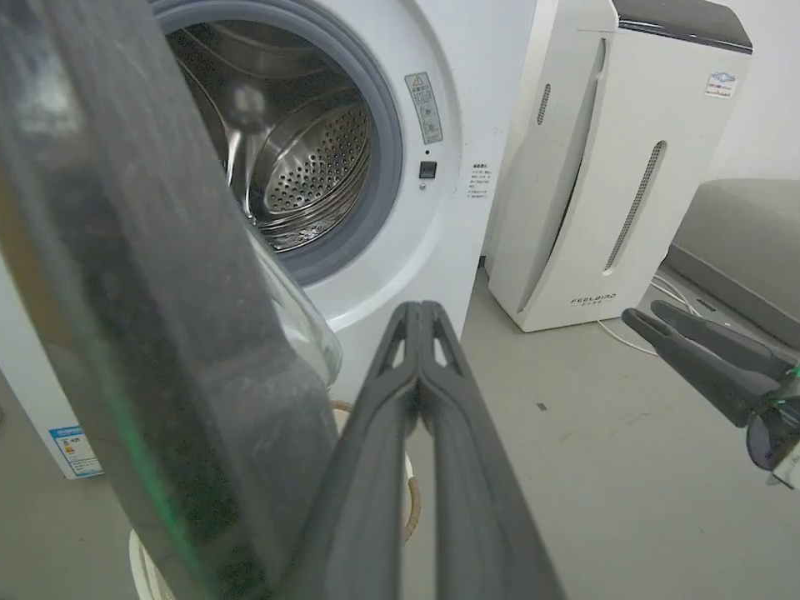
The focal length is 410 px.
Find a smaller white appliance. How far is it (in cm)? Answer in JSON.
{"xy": [648, 59], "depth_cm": 69.6}
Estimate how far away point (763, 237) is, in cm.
109.1
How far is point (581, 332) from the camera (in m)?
1.091
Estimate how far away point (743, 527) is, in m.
0.676
